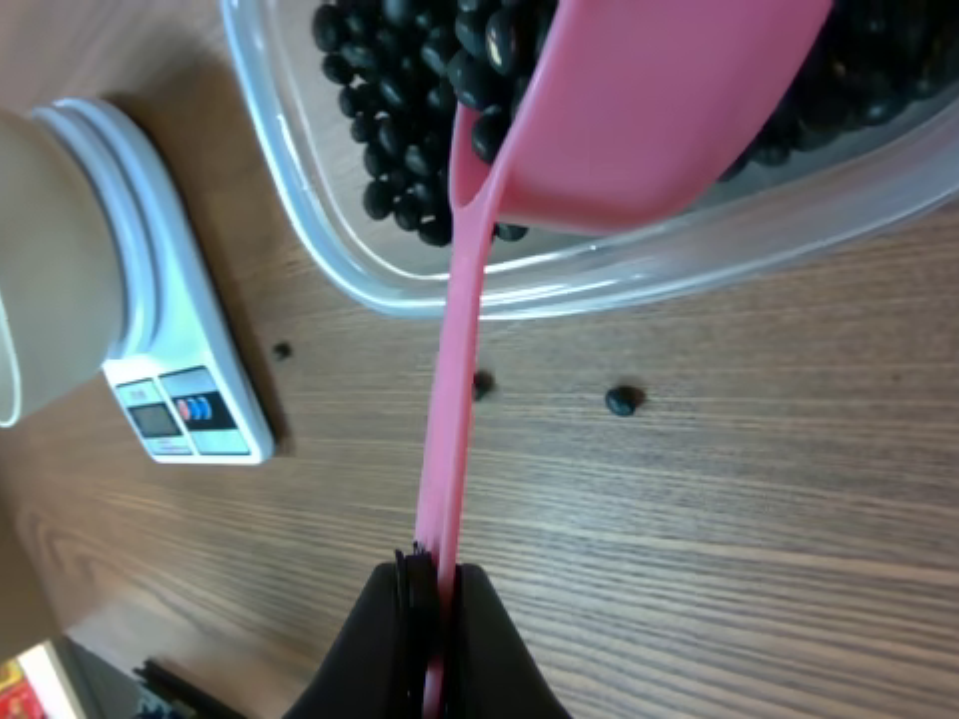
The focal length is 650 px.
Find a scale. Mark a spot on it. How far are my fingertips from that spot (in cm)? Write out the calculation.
Where the fingertips would meet: at (431, 596), depth ≈ 9.5 cm
Scale: at (170, 368), depth ≈ 37.0 cm
Ahead = object depth - fingertip depth = 37.0 - 9.5 = 27.5 cm
Right of the fingertips ≈ -15.0 cm
Down from the fingertips ≈ -2.9 cm
Straight-line distance = sqrt(ahead^2 + right^2 + down^2) = sqrt(27.5^2 + (-15.0)^2 + (-2.9)^2) = 31.5 cm
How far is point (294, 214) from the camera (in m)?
0.167
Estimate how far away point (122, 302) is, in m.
0.327
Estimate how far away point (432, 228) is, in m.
0.167
